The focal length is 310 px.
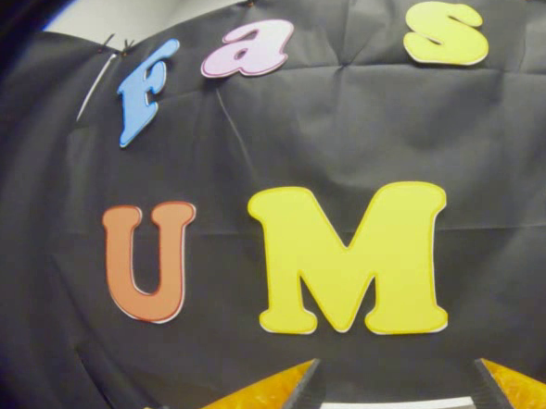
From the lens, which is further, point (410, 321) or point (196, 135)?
point (196, 135)

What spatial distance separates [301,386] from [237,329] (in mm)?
470

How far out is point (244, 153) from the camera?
1.947 ft

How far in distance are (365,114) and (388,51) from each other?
0.190m

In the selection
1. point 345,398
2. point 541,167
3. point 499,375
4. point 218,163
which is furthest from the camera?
point 218,163

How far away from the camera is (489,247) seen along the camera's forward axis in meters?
0.390

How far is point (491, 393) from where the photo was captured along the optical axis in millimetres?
73

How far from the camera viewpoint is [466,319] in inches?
15.13

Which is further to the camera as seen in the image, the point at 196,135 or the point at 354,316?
the point at 196,135

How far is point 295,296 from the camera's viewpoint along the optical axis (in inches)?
19.91

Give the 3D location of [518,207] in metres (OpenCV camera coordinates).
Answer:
(0.412, -0.006, 0.378)

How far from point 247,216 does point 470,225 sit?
404 millimetres

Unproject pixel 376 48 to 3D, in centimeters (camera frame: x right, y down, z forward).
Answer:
(17.5, -39.1, 53.4)

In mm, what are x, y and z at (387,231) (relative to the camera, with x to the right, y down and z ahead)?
(189, 51, 459)

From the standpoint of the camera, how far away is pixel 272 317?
51.9cm

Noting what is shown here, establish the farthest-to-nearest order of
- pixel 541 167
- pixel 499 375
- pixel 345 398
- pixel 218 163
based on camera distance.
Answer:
pixel 218 163 → pixel 345 398 → pixel 541 167 → pixel 499 375

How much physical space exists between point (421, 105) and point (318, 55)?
269 mm

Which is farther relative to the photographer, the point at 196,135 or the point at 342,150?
the point at 196,135

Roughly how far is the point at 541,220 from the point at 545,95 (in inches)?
12.46

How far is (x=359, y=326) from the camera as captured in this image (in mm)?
459

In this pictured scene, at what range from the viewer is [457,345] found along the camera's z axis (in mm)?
382

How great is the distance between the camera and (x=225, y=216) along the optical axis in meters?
0.587

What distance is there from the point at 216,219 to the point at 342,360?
388 mm
